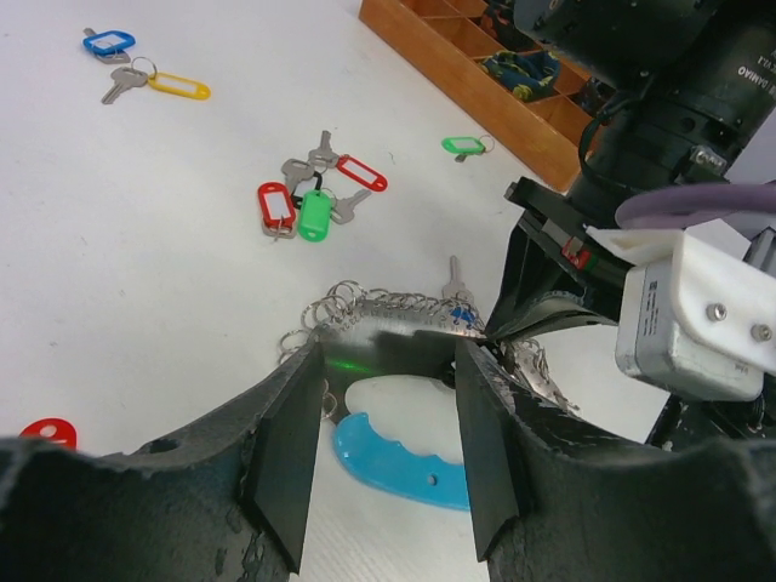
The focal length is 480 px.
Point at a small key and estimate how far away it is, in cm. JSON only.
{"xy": [125, 78], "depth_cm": 38.0}
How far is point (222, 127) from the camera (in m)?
0.384
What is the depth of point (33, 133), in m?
0.316
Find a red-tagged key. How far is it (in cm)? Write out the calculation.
Pixel: (357, 170)
Edges: (338, 159), (385, 189)
Apparent size = √((385 - 338)² + (189 - 159)²) = 56 px
Actual size ≈ 4.8 cm
Distance = focal length × actual size / apparent size = 480 × 4.8 / 56 = 41.1 cm
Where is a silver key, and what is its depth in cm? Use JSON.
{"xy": [454, 290], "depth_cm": 35.7}
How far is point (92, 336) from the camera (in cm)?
24.8
